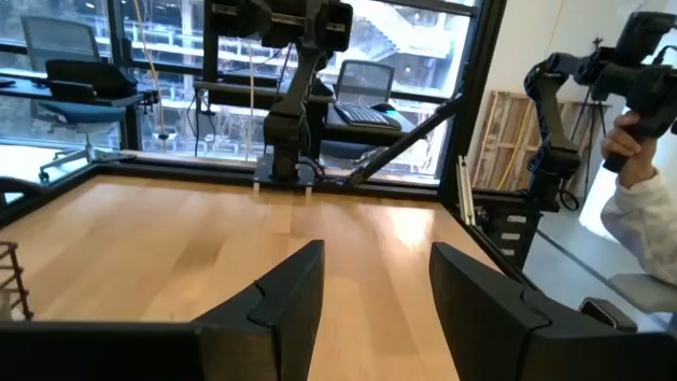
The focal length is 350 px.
Question: Q: distance between the controller seen at (645, 129) and the spot at pixel (493, 328)? In millimeters, please. No need to be exact. Just the number.
Answer: 659

Question: From the spot at pixel (123, 212), how far is the spot at pixel (467, 231)? In millimeters, please. No need to be exact. Just the number.
Answer: 606

Question: Based on this photo, what's the distance between the spot at pixel (287, 163) and the spot at pixel (388, 17)? In millimeters, please. No need to be exact. Just the number.
Answer: 3041

Question: What's the range from the camera to the controller seen at (645, 129)? In millimeters, please. No need to be exact. Just the number.
Answer: 534

Question: From where this photo was taken, how far away is the spot at pixel (493, 328)? In millimeters, please. No need to be exact. Just the number.
Answer: 68

